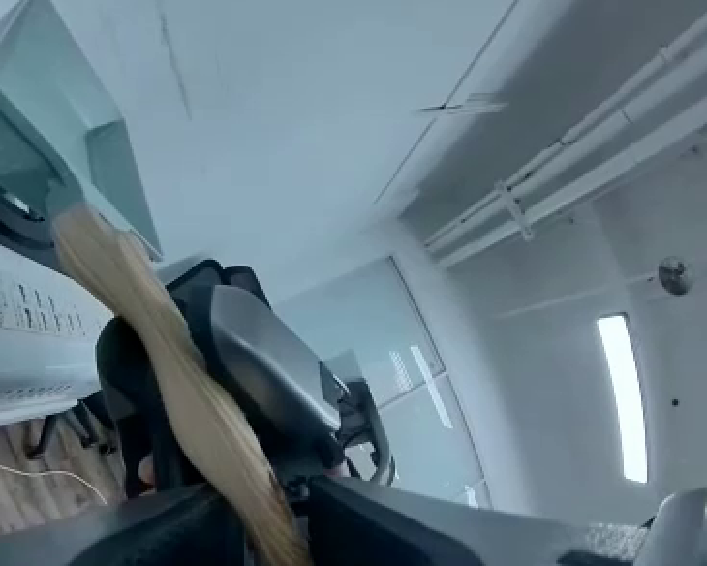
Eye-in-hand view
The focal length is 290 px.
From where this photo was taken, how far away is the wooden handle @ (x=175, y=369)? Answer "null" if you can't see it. 0.07 m
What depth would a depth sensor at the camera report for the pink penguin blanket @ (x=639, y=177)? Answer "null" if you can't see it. null
